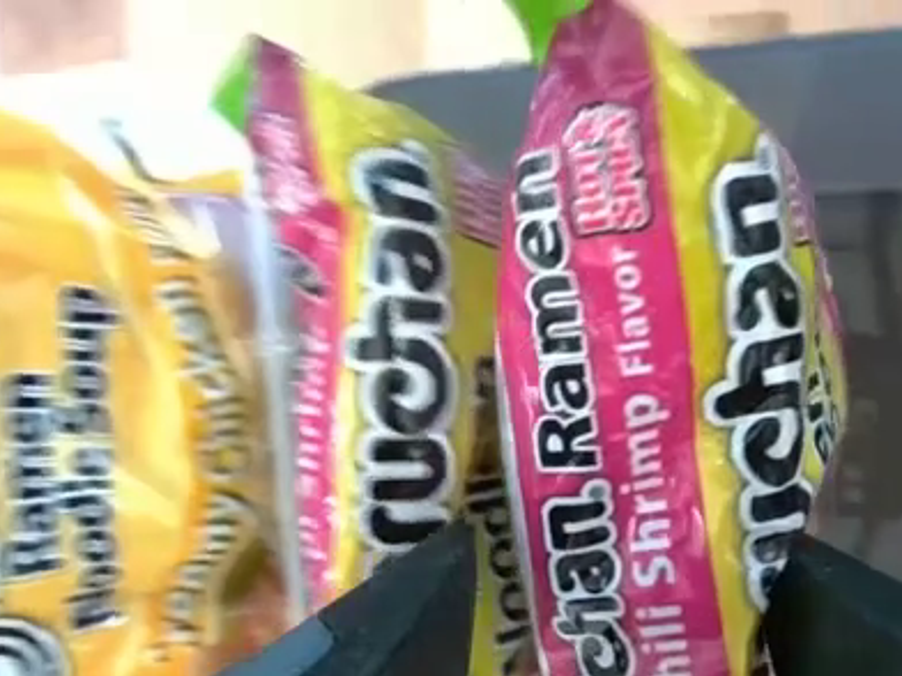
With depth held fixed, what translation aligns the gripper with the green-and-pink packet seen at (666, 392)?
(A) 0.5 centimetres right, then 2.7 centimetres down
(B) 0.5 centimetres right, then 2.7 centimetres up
(B) 0.5 centimetres right, then 2.7 centimetres up
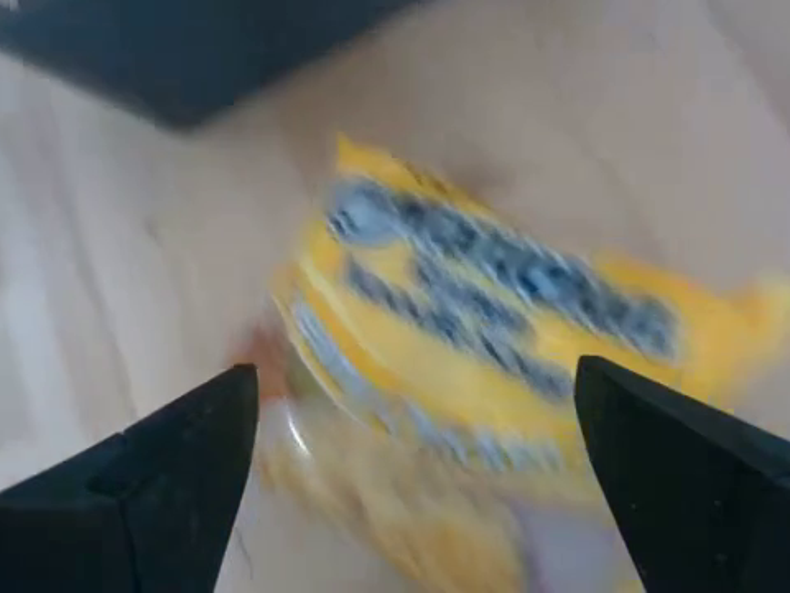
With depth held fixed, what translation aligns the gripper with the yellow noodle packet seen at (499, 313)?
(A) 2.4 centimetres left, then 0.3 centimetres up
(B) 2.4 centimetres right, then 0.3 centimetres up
(B) 2.4 centimetres right, then 0.3 centimetres up
